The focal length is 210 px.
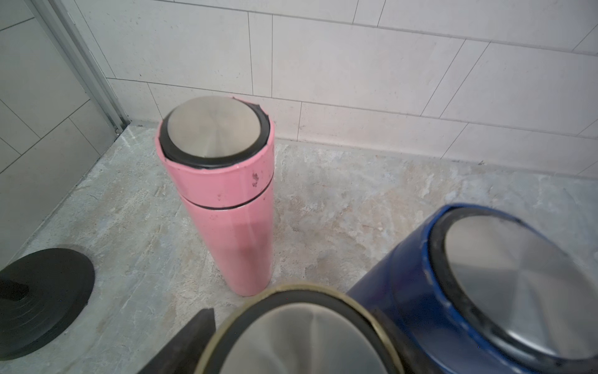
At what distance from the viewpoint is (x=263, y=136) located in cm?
11.1

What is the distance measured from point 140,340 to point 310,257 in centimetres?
22.1

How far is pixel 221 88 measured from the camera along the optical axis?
1.331 ft

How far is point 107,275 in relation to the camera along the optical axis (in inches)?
10.70

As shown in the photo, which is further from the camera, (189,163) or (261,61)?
(261,61)

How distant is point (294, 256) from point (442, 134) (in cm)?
39.1

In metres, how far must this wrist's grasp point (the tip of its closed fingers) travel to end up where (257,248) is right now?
0.08

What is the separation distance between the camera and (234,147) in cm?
10.4

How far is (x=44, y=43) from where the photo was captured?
0.31m

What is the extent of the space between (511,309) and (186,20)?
460 mm

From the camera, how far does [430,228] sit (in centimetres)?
8.8

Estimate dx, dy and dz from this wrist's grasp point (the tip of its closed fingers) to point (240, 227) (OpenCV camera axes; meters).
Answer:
(-0.033, -0.031, 0.043)

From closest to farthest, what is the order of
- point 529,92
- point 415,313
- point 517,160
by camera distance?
point 415,313 < point 529,92 < point 517,160

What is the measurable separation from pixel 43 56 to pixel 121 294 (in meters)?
0.35

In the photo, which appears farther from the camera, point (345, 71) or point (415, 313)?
point (345, 71)

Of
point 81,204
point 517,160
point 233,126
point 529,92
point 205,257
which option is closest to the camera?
point 233,126

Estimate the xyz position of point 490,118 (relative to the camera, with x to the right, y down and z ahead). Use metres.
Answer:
(0.381, -0.138, 0.398)

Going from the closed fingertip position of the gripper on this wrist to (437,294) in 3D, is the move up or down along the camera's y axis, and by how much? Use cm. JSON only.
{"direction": "up", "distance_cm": 1.8}

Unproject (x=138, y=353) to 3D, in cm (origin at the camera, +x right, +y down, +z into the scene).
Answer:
(-16.7, 16.2, 22.9)

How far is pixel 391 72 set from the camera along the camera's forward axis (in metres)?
0.36

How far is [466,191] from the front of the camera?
0.40m

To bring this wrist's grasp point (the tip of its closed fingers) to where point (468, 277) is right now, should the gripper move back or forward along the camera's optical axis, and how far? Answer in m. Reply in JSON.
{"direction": "back", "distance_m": 0.021}

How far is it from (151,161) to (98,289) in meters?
0.21

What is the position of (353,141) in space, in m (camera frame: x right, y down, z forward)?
(0.139, -0.112, 0.464)

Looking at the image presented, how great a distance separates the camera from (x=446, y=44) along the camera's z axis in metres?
0.32

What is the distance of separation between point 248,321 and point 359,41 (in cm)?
39.4

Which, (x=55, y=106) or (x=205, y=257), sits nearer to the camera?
(x=205, y=257)
